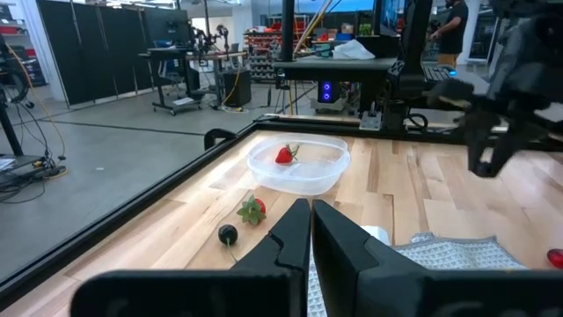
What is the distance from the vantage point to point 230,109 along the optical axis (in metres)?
4.030

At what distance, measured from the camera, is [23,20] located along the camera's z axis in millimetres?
3578

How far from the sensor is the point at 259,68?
14.827 ft

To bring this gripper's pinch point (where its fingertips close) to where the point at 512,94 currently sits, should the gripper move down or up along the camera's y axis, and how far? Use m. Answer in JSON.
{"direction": "up", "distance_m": 0.102}

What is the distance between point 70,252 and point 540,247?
56.9cm

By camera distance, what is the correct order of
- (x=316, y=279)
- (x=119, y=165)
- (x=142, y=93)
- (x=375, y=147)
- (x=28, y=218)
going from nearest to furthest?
(x=316, y=279), (x=375, y=147), (x=28, y=218), (x=119, y=165), (x=142, y=93)

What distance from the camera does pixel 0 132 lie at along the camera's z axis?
117.43 inches

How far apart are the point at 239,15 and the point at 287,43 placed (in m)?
4.087

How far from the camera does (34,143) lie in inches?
112.15

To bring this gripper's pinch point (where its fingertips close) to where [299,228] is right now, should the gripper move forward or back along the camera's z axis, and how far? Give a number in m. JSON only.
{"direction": "back", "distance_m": 0.031}

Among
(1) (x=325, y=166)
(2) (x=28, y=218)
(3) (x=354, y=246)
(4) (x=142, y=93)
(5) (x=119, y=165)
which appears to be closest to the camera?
(3) (x=354, y=246)

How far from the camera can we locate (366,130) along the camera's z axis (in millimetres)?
727

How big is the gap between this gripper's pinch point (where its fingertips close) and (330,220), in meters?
0.025

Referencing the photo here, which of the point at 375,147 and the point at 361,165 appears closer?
the point at 361,165

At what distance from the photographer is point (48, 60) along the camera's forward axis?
372.6 centimetres

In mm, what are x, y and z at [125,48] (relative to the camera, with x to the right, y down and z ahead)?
(-2467, -1746, 4390)

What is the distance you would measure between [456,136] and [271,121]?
1.587ft

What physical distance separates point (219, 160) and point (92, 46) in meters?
4.572

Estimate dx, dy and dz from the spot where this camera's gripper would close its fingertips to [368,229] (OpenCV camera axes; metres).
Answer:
(0.099, 0.069, 0.259)

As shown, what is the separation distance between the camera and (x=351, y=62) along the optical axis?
1.015 metres

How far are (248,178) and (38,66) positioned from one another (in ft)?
15.837

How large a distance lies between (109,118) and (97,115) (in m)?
0.259

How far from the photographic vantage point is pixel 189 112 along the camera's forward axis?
3938mm

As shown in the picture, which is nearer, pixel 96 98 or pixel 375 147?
pixel 375 147

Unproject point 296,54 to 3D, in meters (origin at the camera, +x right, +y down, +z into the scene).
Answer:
(0.051, -0.452, 1.203)

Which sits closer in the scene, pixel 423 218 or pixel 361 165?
pixel 423 218

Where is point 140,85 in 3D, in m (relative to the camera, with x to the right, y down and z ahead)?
(-2.406, -1.261, 4.740)
